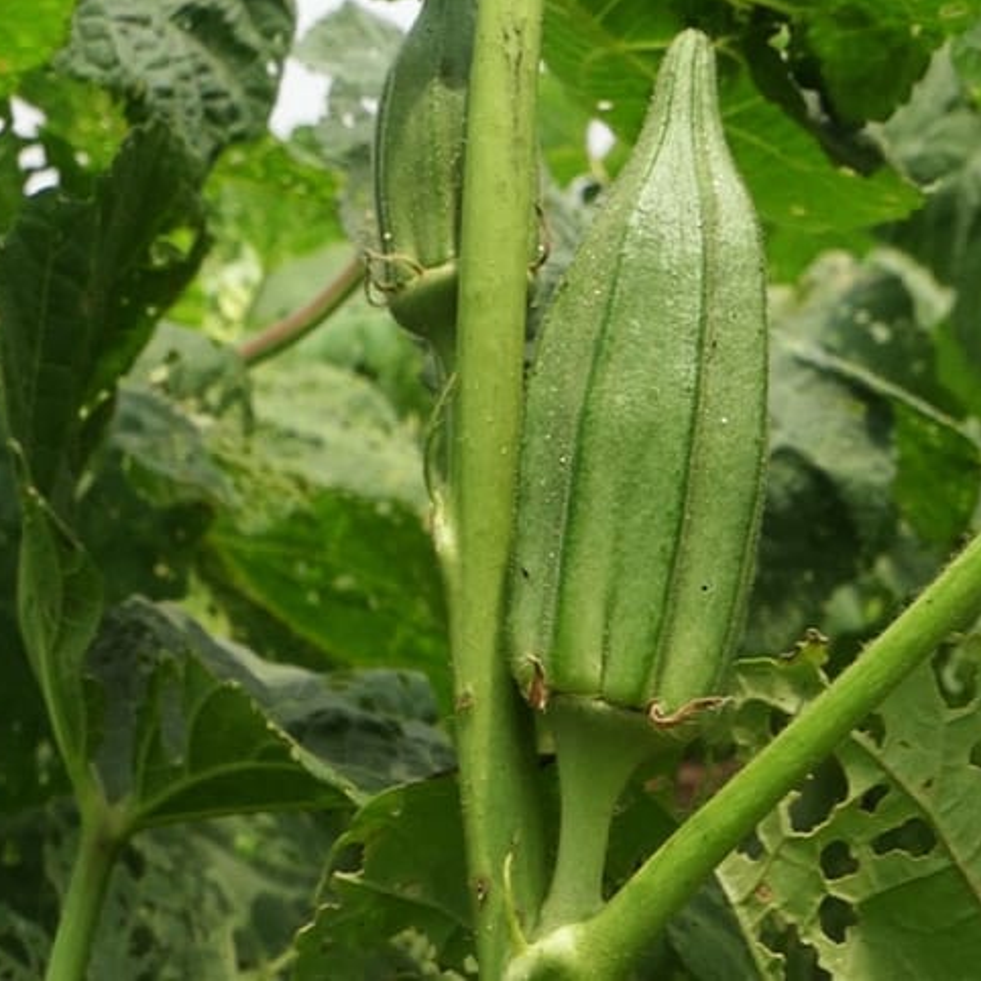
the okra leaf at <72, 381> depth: 57 centimeters
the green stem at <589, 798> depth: 47 centimeters
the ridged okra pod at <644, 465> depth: 47 centimeters
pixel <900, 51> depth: 63 centimeters
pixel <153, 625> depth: 62 centimeters
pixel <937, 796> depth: 55 centimeters
